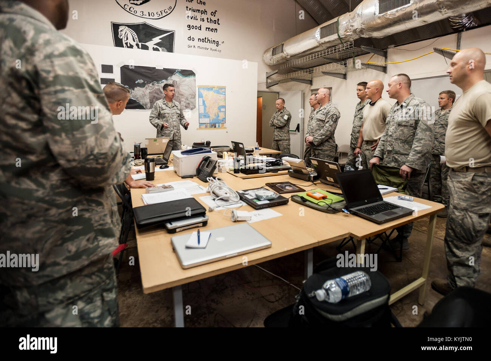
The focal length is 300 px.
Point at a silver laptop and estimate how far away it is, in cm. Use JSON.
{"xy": [219, 245], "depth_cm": 119.2}
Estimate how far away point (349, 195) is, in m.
1.618
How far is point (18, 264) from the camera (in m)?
0.828
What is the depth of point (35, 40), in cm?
75.8
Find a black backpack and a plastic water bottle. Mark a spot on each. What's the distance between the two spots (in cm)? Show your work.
Black backpack: at (342, 310), depth ≈ 87.8 cm
Plastic water bottle: at (344, 287), depth ≈ 92.2 cm
Gap in the image plane ≈ 5.6 cm
Depth gap = 92.2 - 87.8 = 4.4 cm
Total distance = sqrt(gap in the image plane^2 + depth gap^2) = sqrt(5.6^2 + 4.4^2) = 7.1 cm
